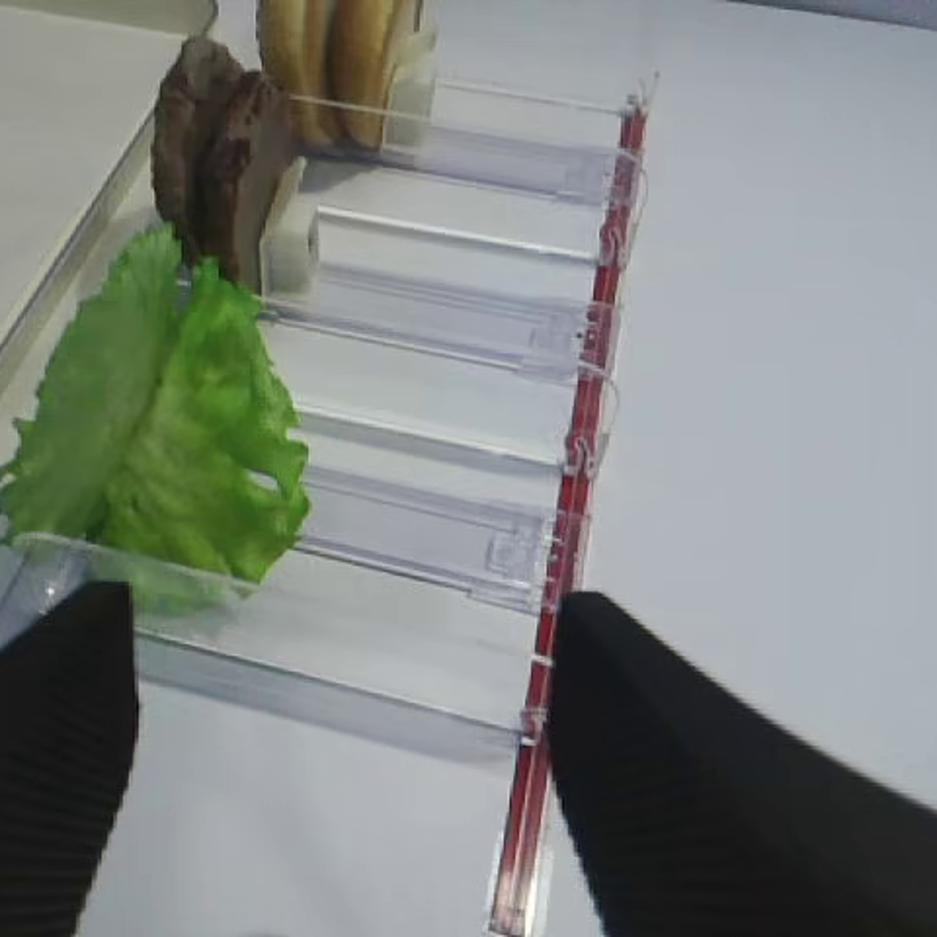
fingertip line-up move for the red strip at [531, 785] ... 5.6 centimetres right, 14.1 centimetres down
the red strip at [531, 785] forward distance from tips along the gripper's axis ... 13.2 centimetres
